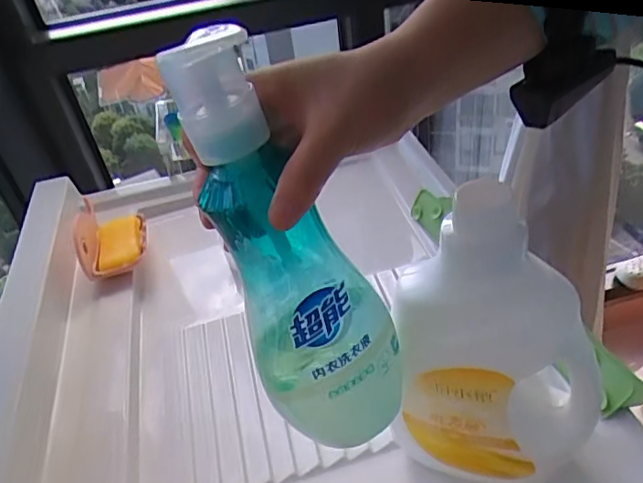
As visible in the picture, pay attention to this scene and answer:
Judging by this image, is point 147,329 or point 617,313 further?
point 617,313

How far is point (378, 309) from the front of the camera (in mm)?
389

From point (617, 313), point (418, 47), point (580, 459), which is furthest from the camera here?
point (617, 313)

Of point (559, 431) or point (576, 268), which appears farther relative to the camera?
point (576, 268)

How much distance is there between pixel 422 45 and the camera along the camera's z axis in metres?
0.33

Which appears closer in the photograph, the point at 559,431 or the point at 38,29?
the point at 559,431

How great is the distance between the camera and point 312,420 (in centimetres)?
38.9

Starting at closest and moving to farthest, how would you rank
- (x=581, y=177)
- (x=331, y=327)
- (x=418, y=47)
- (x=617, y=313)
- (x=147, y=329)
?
(x=418, y=47), (x=331, y=327), (x=147, y=329), (x=581, y=177), (x=617, y=313)

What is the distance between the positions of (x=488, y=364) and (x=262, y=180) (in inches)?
8.20

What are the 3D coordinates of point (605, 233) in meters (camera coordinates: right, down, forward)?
(0.629, -0.017, 1.255)

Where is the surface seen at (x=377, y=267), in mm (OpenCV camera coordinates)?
(104, 48, 1052)

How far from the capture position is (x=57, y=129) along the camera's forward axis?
97.8 centimetres

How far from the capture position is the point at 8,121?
92.6 cm

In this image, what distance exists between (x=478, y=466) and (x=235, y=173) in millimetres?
341

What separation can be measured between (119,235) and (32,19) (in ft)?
1.25

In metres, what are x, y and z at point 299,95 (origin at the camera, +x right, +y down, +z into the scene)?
(-0.013, -0.083, 0.324)

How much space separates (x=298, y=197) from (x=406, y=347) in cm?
17.7

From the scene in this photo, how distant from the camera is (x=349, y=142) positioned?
0.31 m

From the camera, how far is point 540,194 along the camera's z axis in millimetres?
1070

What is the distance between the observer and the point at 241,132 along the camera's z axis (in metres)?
0.31

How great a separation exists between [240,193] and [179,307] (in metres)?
1.01

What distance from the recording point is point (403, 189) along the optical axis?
0.90 meters

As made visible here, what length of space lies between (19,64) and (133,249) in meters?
0.36
